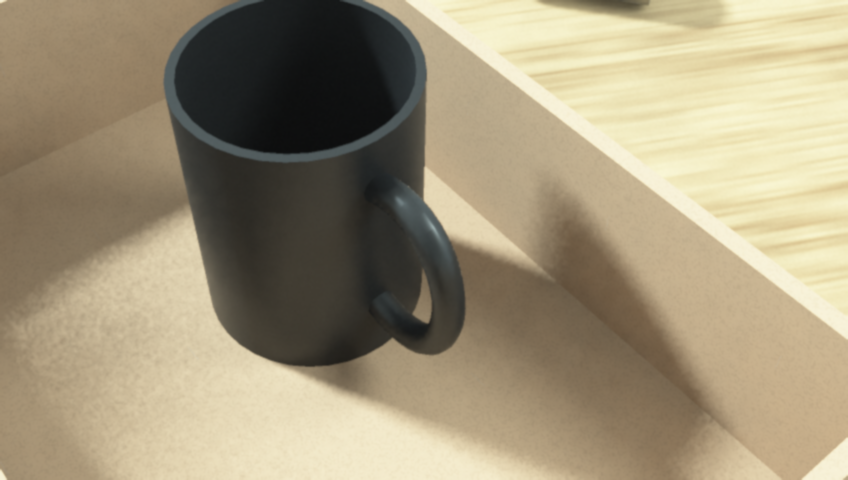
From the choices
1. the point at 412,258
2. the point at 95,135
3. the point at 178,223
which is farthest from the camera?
the point at 95,135

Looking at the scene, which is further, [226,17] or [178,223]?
[178,223]

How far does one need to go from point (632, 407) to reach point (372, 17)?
0.15 metres

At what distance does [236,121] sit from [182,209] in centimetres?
6.1

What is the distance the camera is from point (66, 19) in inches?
15.16

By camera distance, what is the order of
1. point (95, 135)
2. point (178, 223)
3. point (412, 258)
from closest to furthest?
point (412, 258) → point (178, 223) → point (95, 135)

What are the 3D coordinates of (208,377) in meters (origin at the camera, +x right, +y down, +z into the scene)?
(-0.072, 0.046, 0.351)

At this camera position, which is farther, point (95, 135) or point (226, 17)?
point (95, 135)

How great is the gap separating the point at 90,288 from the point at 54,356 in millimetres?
30

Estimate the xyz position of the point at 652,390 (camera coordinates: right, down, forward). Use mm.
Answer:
(76, 50, 350)

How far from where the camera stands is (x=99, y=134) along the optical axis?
1.396ft

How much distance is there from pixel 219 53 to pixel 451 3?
0.19 meters

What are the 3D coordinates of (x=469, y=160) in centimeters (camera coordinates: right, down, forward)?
(1.7, -2.9, 38.7)

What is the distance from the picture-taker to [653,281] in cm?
33.3

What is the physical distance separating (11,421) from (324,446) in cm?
10.1

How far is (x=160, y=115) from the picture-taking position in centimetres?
43.3

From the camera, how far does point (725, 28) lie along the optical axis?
1.582ft

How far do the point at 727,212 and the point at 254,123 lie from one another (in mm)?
184

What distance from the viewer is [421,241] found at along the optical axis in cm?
28.7

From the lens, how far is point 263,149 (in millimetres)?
371

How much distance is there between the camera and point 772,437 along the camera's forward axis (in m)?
0.32

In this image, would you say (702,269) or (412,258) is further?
(412,258)

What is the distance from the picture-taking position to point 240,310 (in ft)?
1.12
